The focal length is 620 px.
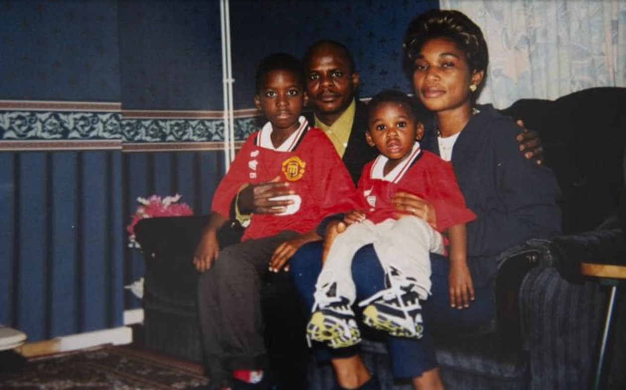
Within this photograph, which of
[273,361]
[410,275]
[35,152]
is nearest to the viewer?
[410,275]

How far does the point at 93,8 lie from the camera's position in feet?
7.45

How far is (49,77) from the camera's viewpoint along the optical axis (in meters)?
2.20

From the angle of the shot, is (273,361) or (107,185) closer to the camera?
(273,361)

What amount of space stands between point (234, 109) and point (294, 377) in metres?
1.33

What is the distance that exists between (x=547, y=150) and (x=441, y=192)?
0.39 metres

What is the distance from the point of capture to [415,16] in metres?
1.94

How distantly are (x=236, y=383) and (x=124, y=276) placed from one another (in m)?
1.18

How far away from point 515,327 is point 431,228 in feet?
0.85

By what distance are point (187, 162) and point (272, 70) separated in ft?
3.72

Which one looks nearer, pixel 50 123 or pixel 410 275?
pixel 410 275

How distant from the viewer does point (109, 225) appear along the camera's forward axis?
2.33 m

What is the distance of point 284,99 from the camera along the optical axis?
1586mm

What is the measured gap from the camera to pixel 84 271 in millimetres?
2285

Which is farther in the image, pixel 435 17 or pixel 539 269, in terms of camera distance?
pixel 435 17

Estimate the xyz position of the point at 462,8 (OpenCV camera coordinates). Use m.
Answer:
(0.47, -0.59, 1.95)

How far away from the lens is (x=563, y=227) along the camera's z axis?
1.50 metres

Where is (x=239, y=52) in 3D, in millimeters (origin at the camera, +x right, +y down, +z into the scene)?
(-282, -544, 2361)

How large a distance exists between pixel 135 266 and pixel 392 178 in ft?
4.78

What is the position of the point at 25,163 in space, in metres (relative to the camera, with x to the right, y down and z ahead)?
(-1.01, -0.11, 2.18)

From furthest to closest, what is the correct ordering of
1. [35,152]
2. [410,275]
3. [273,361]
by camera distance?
[35,152] → [273,361] → [410,275]

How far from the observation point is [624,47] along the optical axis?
5.32ft

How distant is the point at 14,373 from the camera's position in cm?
202
